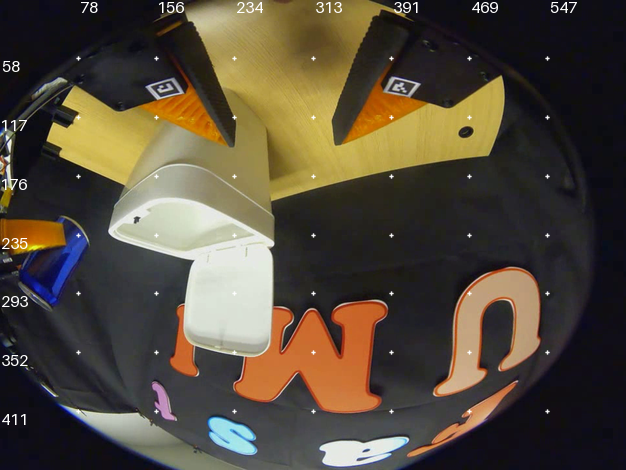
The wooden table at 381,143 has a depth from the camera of 0.445 m.
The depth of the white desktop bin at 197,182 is 0.171 m.
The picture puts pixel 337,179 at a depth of 0.585 m.
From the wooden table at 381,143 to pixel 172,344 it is 0.942 m.
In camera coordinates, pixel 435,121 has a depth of 0.356 m.
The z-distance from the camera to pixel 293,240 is 0.537 m.
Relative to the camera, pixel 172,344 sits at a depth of 0.505 m.
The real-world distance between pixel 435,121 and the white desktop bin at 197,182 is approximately 0.505 m.
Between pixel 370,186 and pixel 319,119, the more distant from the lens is pixel 370,186.
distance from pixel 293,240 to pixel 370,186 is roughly 0.265 m
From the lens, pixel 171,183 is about 0.156 m away.
